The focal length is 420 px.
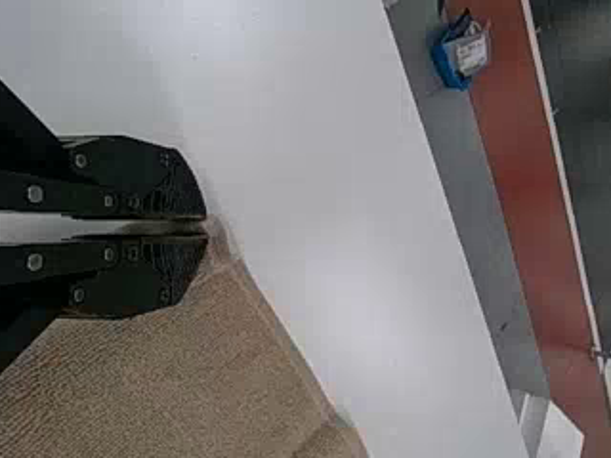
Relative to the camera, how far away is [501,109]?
2099 mm

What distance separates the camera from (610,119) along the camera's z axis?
3.308m

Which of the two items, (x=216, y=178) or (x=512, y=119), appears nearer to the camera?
(x=216, y=178)

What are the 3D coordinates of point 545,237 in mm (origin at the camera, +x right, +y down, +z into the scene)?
(1479, 53, 2417)

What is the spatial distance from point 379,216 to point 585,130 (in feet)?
11.005

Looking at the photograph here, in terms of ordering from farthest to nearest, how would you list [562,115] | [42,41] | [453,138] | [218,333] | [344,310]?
1. [562,115]
2. [453,138]
3. [344,310]
4. [218,333]
5. [42,41]

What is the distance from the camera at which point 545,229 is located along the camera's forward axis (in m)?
2.420

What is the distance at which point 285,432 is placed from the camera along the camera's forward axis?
282mm

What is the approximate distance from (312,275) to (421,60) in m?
1.627

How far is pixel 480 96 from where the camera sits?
1.962 meters

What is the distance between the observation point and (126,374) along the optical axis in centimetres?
22.8

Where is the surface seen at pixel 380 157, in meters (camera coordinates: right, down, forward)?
(0.062, -0.059, 0.336)

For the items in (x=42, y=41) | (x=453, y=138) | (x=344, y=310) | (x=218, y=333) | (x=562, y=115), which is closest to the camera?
(x=42, y=41)

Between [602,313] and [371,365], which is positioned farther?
[602,313]

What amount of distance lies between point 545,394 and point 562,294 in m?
0.647

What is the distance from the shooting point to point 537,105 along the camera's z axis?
7.821 ft

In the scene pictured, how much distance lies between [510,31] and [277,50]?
2.437 meters

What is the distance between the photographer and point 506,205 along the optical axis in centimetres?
212.2

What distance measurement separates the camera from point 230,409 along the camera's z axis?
26.1cm

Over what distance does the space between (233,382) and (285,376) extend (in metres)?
0.037

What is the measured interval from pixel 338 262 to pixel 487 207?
1895mm

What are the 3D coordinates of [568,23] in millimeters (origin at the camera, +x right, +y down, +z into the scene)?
(1856, -1456, 2733)
